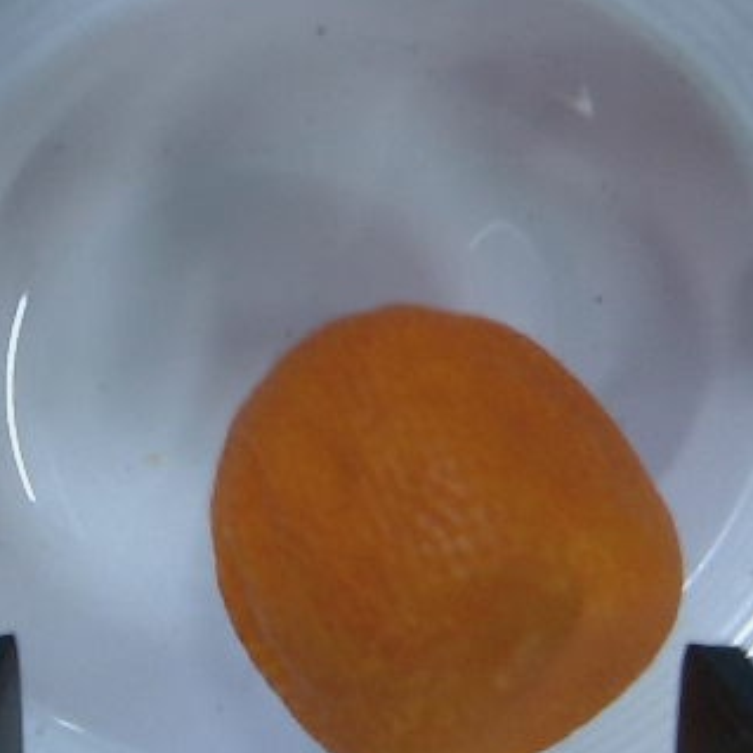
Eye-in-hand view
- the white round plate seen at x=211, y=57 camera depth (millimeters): 171
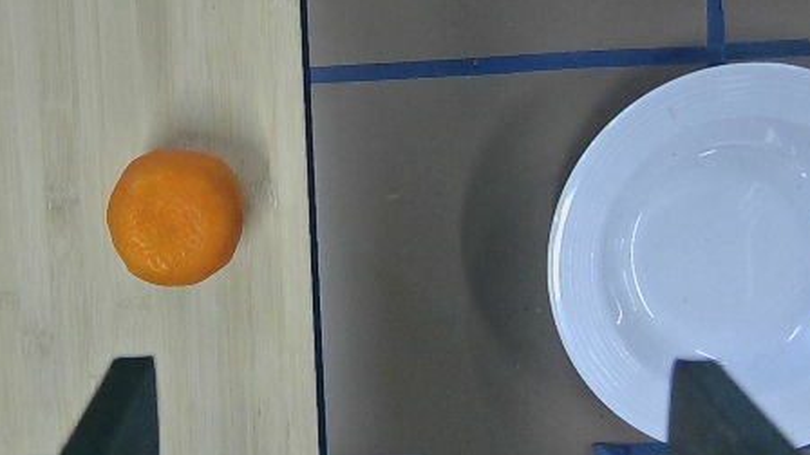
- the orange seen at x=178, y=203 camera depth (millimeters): 424
